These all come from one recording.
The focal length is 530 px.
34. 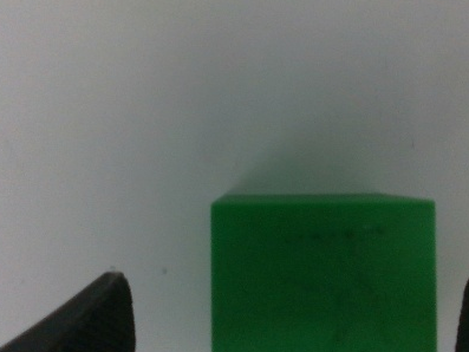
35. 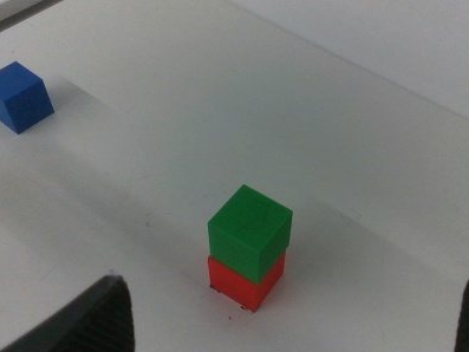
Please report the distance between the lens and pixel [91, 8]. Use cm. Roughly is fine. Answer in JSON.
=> {"estimate_cm": 76}
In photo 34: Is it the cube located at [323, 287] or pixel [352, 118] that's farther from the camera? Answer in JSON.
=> {"estimate": "pixel [352, 118]"}
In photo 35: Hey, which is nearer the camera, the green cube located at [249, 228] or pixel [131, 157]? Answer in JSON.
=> {"estimate": "green cube located at [249, 228]"}
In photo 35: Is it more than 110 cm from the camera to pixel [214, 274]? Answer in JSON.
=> {"estimate": false}
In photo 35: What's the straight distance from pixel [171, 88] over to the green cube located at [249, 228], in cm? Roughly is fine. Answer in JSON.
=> {"estimate_cm": 30}
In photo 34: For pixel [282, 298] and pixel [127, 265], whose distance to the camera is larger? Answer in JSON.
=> {"estimate": "pixel [127, 265]"}
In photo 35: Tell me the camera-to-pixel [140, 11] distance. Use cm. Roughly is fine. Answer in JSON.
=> {"estimate_cm": 75}
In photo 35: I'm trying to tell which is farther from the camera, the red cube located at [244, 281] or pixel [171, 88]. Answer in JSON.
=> {"estimate": "pixel [171, 88]"}
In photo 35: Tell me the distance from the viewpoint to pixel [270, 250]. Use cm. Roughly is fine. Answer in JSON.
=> {"estimate_cm": 42}
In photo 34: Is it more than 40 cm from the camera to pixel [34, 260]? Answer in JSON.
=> {"estimate": false}
